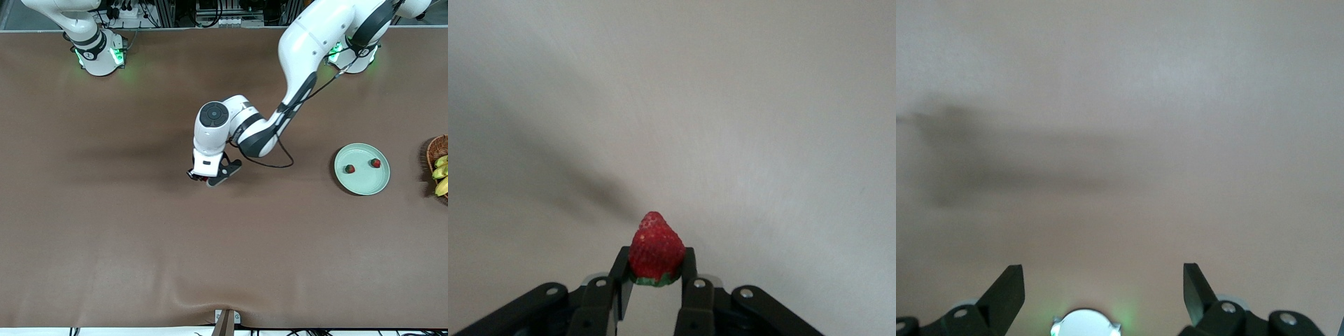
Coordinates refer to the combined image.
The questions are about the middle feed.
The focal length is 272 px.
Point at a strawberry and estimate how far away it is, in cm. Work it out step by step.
Pixel: (655, 249)
Edge pixels: (644, 280), (668, 225)
Size in pixels = √((668 - 644)² + (280 - 225)²) = 60 px
Real size ≈ 2.9 cm
Depth = focal length × real size / size in pixels = 272 × 2.9 / 60 = 13.1 cm
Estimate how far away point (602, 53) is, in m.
0.198
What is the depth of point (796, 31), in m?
0.218
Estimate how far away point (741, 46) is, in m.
0.213
